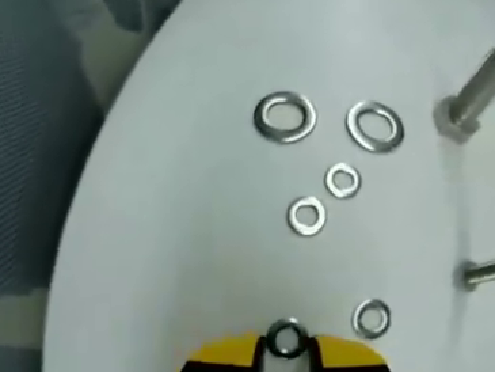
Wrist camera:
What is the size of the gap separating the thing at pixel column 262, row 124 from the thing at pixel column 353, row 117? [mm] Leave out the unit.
17
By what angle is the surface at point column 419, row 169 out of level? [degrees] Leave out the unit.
0
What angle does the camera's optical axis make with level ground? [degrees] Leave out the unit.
66
